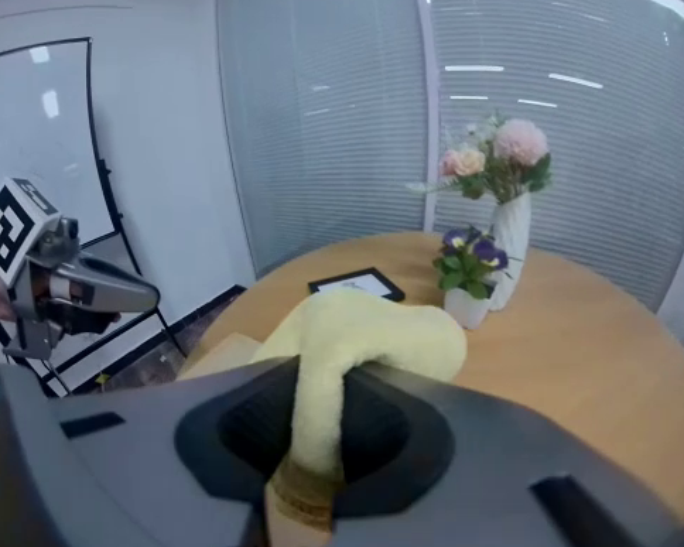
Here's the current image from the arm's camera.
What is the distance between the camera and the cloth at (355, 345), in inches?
3.7 inches.
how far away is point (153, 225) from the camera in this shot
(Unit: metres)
0.934 metres.
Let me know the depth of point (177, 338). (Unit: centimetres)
Point (177, 338) sits about 119.0 centimetres away.
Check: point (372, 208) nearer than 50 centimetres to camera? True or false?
False
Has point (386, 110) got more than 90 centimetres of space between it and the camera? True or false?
False
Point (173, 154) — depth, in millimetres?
Roughly 889 millimetres from the viewpoint.
